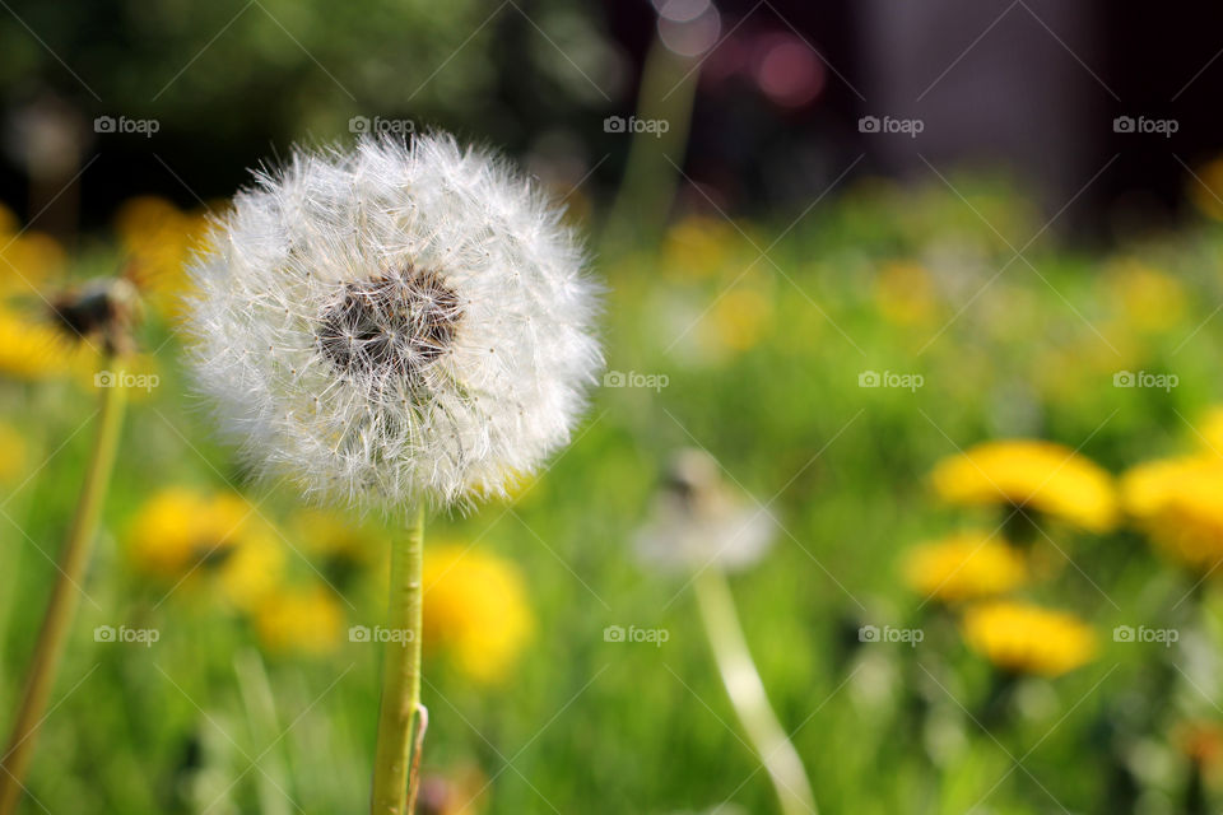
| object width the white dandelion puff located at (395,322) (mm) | 48 |
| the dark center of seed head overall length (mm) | 17 |
